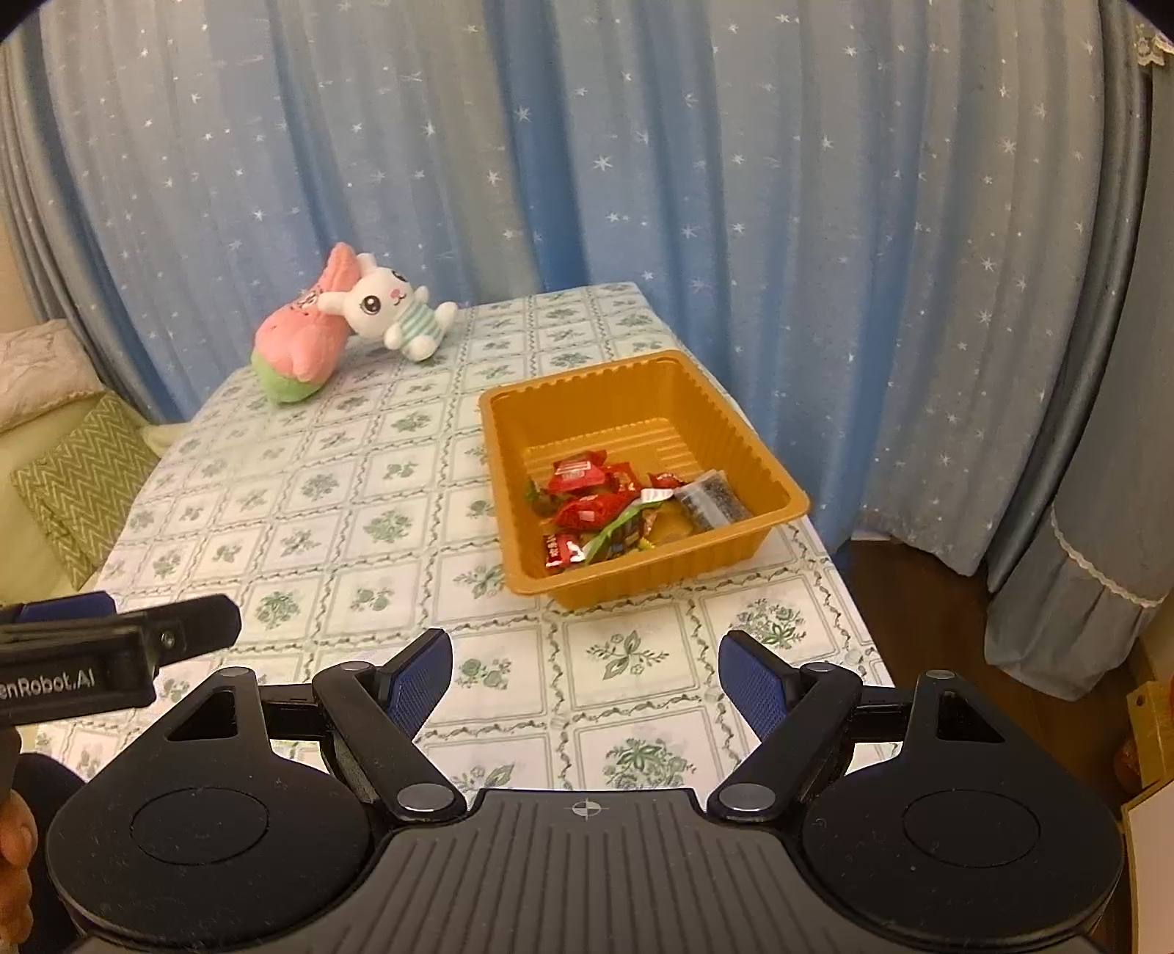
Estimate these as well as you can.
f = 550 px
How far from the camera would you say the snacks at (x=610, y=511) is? 44.4 centimeters
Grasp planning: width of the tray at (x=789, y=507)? 21.7 centimeters
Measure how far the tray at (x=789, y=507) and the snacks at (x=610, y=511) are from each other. 14.5 centimeters
